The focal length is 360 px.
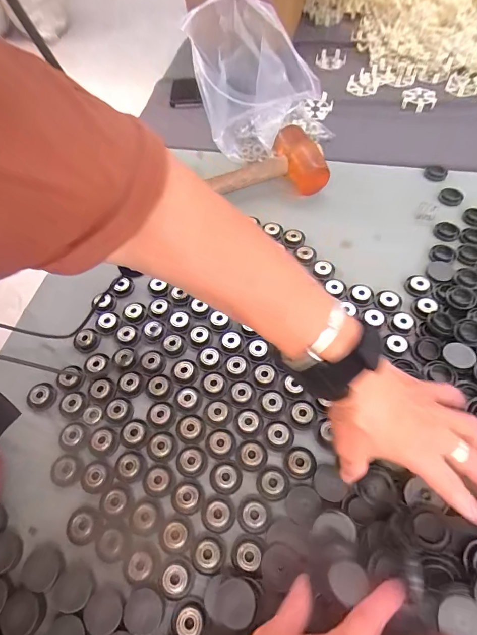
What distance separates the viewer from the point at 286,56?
57.5 centimetres

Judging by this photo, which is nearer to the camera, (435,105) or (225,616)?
(225,616)

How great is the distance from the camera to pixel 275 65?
2.002 ft

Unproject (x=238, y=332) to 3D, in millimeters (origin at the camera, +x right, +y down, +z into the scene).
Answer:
(0, 20, 446)

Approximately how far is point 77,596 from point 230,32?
2.237 ft

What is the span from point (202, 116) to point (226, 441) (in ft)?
2.24

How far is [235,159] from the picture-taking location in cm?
64.2

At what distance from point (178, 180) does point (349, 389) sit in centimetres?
17.3

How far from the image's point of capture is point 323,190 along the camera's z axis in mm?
581

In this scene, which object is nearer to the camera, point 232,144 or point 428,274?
point 428,274

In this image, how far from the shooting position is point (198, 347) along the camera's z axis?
441mm

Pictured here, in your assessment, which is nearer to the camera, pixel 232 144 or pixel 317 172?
pixel 317 172

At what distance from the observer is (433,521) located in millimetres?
301

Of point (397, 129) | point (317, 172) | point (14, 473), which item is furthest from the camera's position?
point (397, 129)

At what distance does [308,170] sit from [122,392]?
415 millimetres

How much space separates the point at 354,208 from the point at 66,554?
584 millimetres

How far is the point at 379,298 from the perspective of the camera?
468 mm

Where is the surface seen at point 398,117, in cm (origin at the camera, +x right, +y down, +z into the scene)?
(29.5, -37.0, 70.5)

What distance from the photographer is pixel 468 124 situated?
68.2 centimetres

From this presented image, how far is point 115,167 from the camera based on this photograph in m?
0.19

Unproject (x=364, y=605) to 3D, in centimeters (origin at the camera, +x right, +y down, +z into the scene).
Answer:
(8.9, 20.5, 25.3)

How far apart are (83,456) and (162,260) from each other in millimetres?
264

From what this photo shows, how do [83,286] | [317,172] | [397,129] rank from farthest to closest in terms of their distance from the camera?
[397,129]
[317,172]
[83,286]
